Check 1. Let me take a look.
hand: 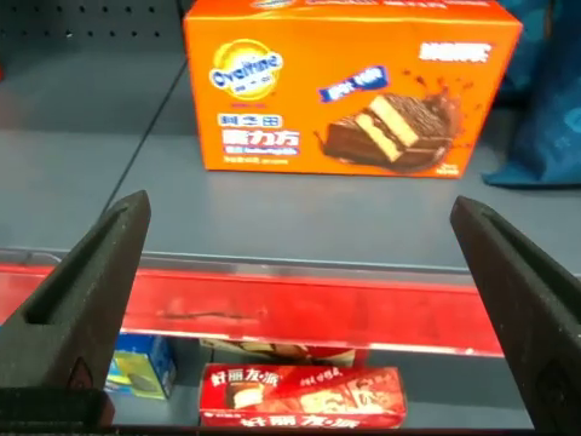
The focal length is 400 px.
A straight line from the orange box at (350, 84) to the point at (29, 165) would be 23.4 cm long.
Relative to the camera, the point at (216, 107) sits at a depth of 24.5 cm.
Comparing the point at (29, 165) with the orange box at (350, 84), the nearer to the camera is the orange box at (350, 84).
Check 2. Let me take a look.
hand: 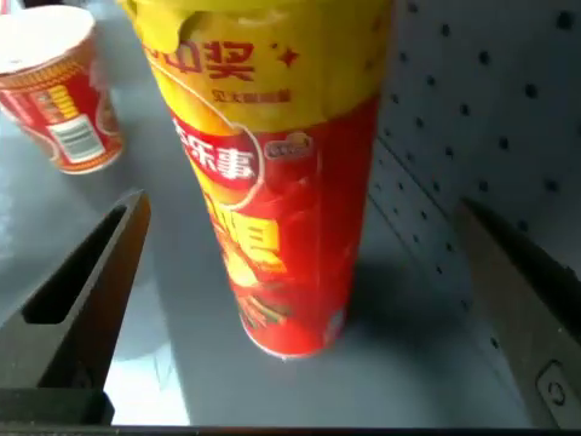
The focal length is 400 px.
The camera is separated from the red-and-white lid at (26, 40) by 26.4 cm.
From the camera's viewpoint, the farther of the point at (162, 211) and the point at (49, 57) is the point at (162, 211).
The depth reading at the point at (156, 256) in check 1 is 22.5 cm.
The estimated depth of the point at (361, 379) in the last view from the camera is 22.9 cm.
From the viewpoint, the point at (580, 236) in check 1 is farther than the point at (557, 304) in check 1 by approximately 15.6 cm.
